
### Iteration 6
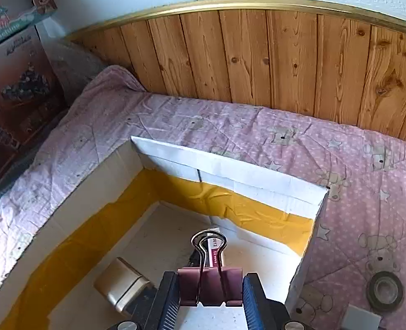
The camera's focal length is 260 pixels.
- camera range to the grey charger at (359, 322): 180 mm
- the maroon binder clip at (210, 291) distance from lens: 114 mm

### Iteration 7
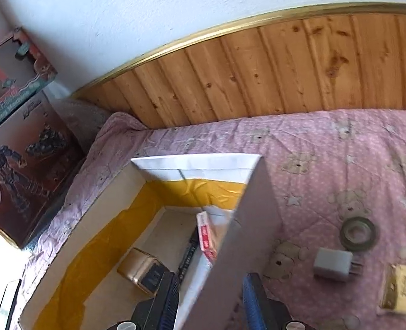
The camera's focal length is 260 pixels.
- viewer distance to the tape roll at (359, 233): 264 mm

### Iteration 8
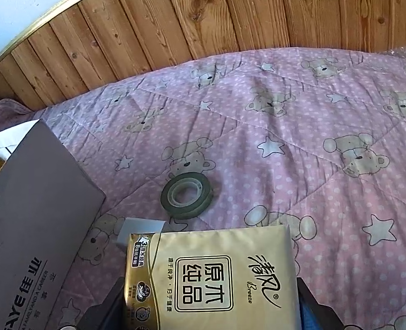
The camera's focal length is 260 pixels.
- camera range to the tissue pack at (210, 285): 90 mm
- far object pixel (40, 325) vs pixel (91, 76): pixel (91, 76)
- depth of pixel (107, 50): 479 mm
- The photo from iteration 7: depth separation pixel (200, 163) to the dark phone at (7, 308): 109 mm
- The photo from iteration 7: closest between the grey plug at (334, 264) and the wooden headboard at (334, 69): the grey plug
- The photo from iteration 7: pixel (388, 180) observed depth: 309 mm
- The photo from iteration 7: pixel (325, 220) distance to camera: 308 mm
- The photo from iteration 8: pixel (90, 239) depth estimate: 240 mm
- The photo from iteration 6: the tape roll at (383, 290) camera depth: 208 mm
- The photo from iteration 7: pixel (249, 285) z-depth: 103 mm
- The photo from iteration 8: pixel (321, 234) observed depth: 175 mm
